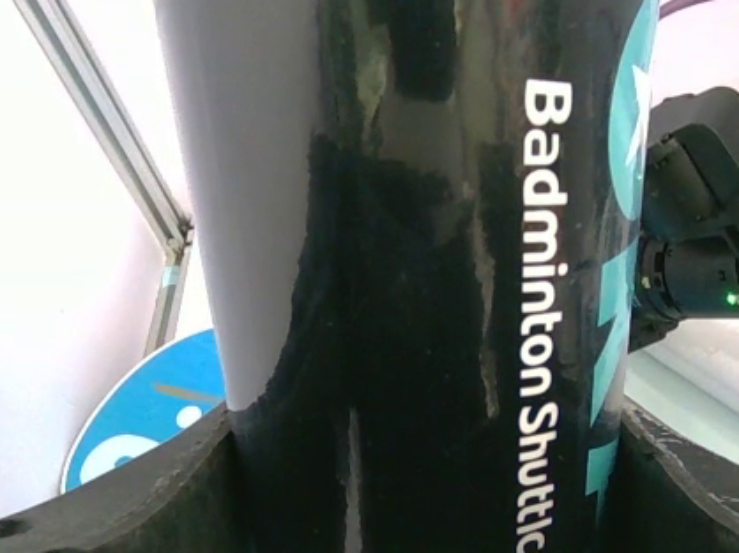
farther target (point column 276, row 96, point column 715, row 200) = Point column 715, row 200.
point column 276, row 96 to point column 534, row 159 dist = 0.03 m.
Distance (point column 435, row 539, point column 274, row 221) = 0.05 m.
dist point column 393, row 313 to point column 18, row 516 = 0.05 m.
